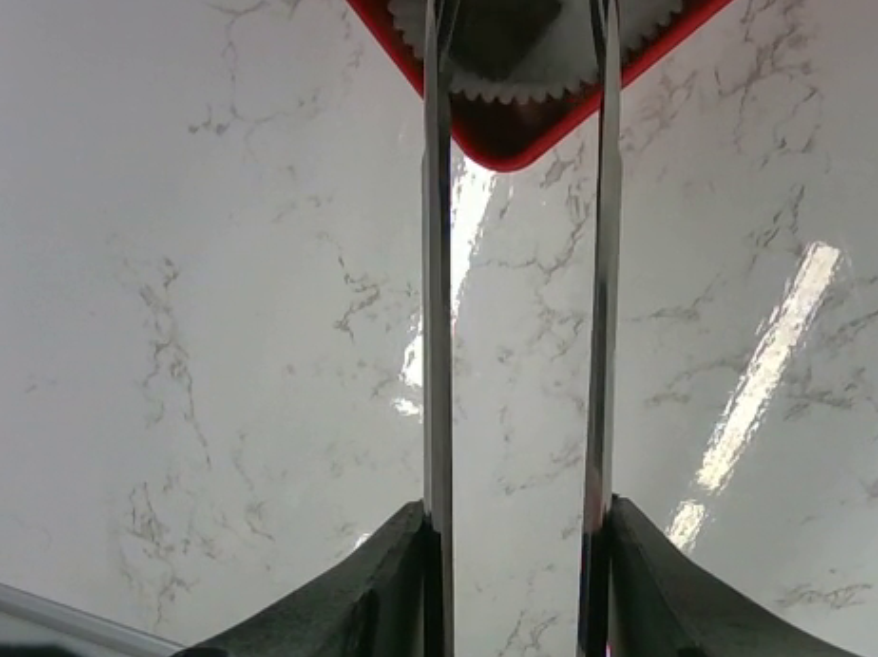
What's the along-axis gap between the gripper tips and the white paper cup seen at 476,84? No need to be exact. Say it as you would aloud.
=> ten centimetres
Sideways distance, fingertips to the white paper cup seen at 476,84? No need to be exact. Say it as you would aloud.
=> one centimetre left
